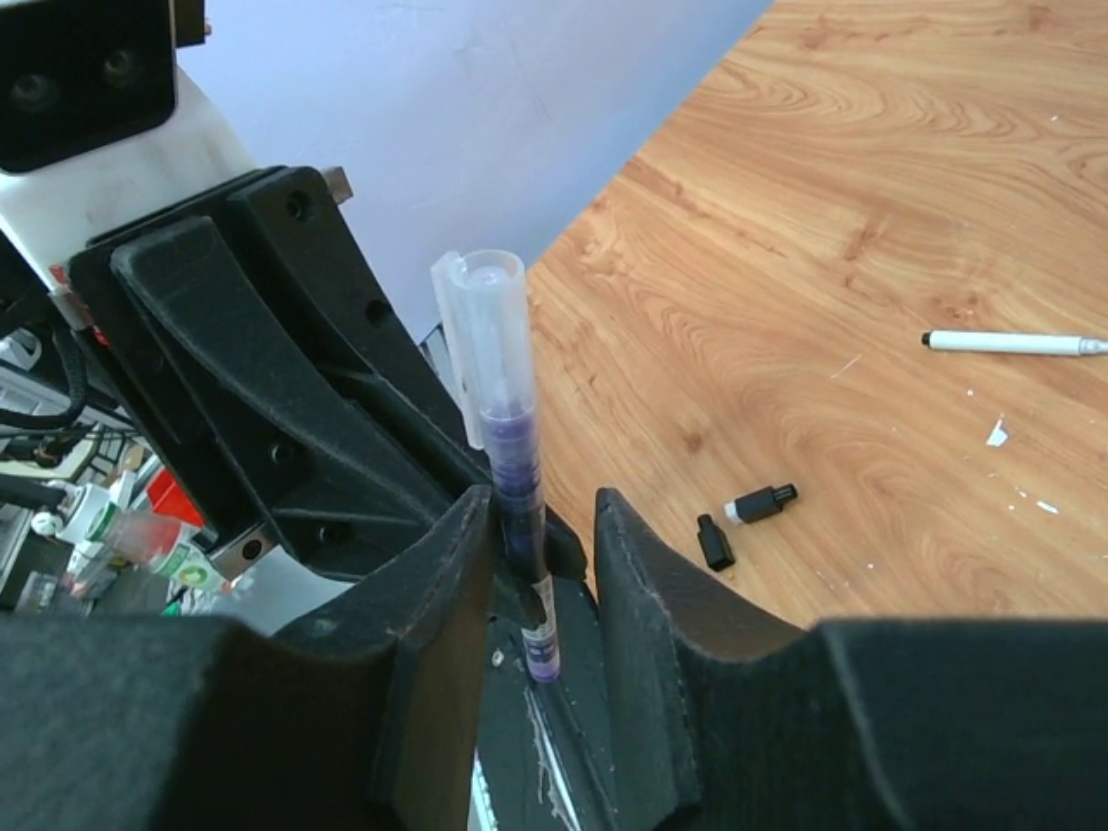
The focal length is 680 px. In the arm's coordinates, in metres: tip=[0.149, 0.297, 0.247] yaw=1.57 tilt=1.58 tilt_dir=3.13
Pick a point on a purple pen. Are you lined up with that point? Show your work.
Purple pen: pixel (516, 459)
Where the gripper would land if lowered straight down: (541, 514)
Error right in the picture ≈ 0.012 m (measured parallel to the ground, though from here the point appears left of the landing spot)
Error up in the picture ≈ -0.003 m
Picture right, in the arm's axes = (cos(yaw), sin(yaw)) = (cos(1.57), sin(1.57)) = (0.001, 1.000)
Picture up, in the arm's axes = (-sin(yaw), cos(yaw)) = (-1.000, 0.001)
Move = error right × picture right + error up × picture up = 0.012 × (0.001, 1.000) + (-0.003) × (-1.000, 0.001) = (0.003, 0.012) m
New position = tip + move = (0.149, 0.297) + (0.003, 0.012) = (0.152, 0.309) m
Length of the move = √(0.003² + 0.012²) = 0.012 m
Lined up (within 0.02 m)? 0.012 < 0.02, so yes
